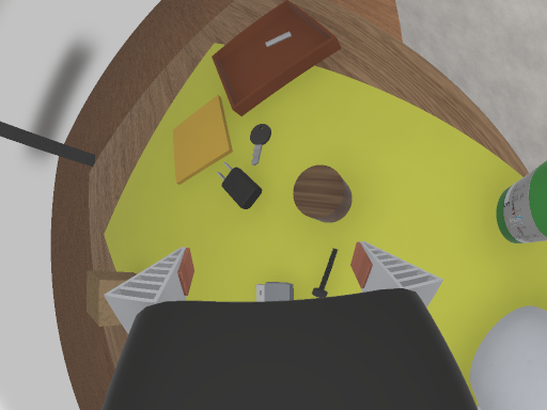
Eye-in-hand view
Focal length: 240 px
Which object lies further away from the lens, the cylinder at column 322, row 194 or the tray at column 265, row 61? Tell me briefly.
It would be the tray.
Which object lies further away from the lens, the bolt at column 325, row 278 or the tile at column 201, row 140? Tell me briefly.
It would be the tile.
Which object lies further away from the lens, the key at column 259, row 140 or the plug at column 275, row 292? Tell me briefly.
It would be the key.
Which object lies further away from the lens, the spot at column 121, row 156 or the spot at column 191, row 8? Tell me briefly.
It would be the spot at column 191, row 8.
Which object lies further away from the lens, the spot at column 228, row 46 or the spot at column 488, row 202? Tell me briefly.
It would be the spot at column 228, row 46.
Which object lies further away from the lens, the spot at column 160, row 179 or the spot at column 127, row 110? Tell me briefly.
It would be the spot at column 127, row 110.
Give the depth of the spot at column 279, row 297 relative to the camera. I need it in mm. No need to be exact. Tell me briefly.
The depth is 191 millimetres.
